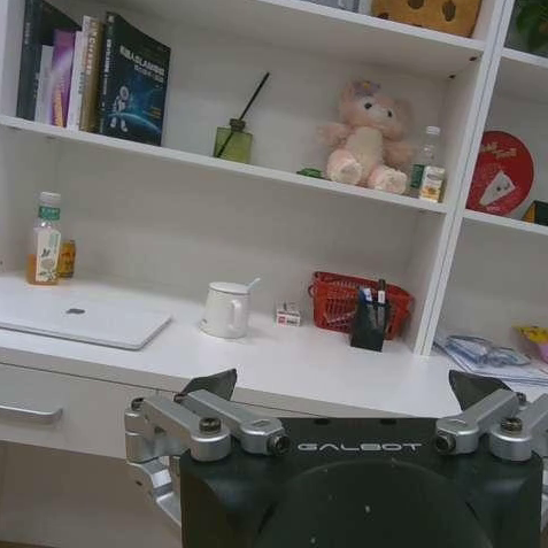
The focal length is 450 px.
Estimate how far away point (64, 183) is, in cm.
116.1
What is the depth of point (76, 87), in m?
0.96
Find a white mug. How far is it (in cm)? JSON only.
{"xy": [226, 308], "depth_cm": 87.0}
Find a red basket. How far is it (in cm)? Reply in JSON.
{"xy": [334, 305], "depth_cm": 107.4}
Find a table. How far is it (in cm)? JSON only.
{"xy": [305, 357], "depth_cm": 86.7}
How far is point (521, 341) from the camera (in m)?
1.29
